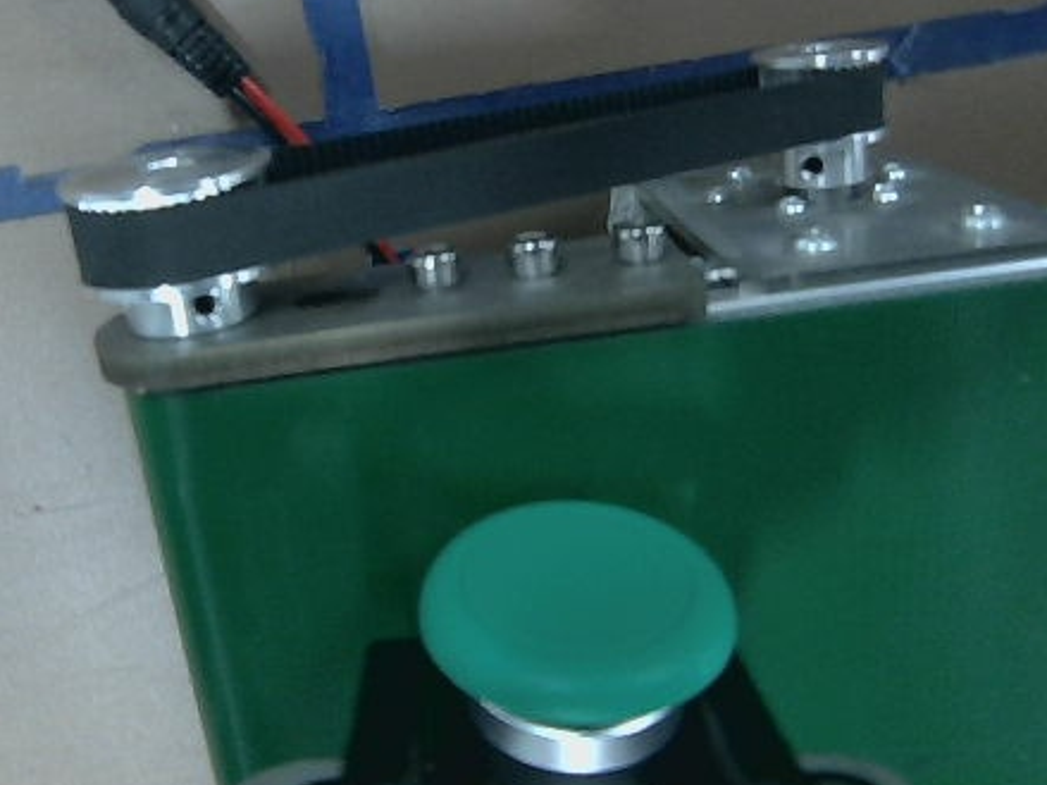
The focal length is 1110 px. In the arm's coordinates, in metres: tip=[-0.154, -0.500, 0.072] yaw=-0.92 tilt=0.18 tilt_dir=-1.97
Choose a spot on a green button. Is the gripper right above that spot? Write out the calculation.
Green button: pixel (575, 614)
Spot straight below the gripper: (547, 706)
Error right in the image ~ 0.001 m
Error up in the image ~ 0.027 m
Image right, in the arm's axes = (cos(yaw), sin(yaw)) = (cos(-0.92), sin(-0.92)) = (0.606, -0.796)
Image up, in the arm's axes = (-sin(yaw), cos(yaw)) = (0.796, 0.606)
Move = error right * image right + error up * image up = 0.001 * (0.606, -0.796) + 0.027 * (0.796, 0.606) = (0.022, 0.016) m
Goal = tip + move = (-0.154, -0.500) + (0.022, 0.016) = (-0.132, -0.484) m
Distance to move = sqrt(0.022**2 + 0.016**2) = 0.027 m
Lined up (within 0.02 m)? 0.027 >= 0.02, so no
